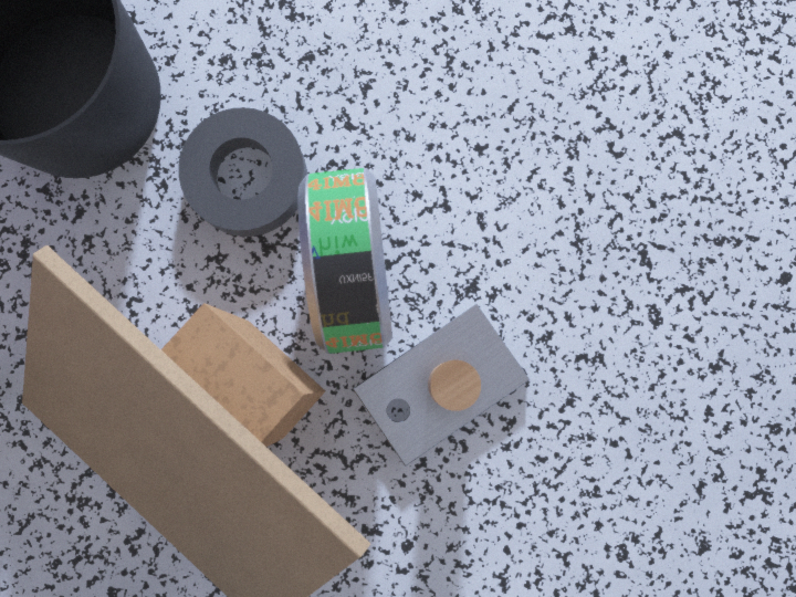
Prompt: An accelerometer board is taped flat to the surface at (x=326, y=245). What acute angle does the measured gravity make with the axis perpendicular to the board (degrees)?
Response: 2 deg

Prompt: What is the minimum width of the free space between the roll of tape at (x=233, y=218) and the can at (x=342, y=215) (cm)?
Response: 0.9 cm

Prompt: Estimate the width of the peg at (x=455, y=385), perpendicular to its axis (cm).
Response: 2.3 cm

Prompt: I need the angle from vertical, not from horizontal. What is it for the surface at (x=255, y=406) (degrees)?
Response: 90 deg

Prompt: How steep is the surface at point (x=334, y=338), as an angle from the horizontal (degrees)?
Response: 61 deg

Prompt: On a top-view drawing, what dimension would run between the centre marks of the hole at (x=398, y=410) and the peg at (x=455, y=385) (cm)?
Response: 2.9 cm

